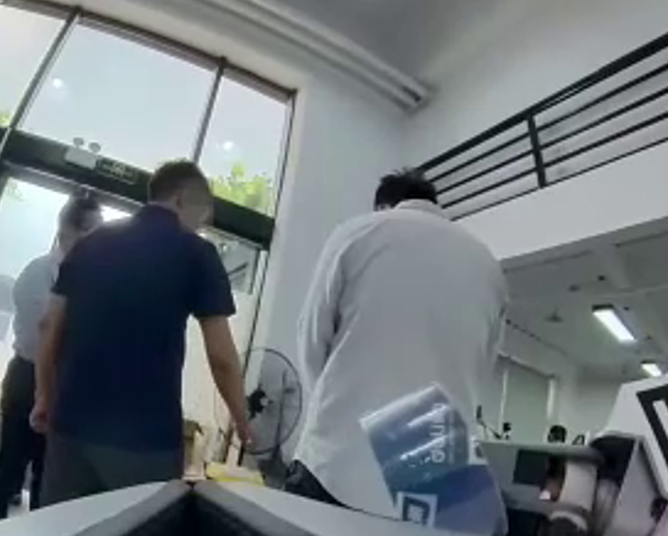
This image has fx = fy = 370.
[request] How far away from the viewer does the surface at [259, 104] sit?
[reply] 394.6 cm
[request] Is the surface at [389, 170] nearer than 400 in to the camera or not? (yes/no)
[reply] yes
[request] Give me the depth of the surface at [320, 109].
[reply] 408.1 cm
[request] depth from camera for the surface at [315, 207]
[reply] 369.8 cm
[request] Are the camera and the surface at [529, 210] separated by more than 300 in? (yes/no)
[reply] no
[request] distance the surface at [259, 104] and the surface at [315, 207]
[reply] 137.5 cm
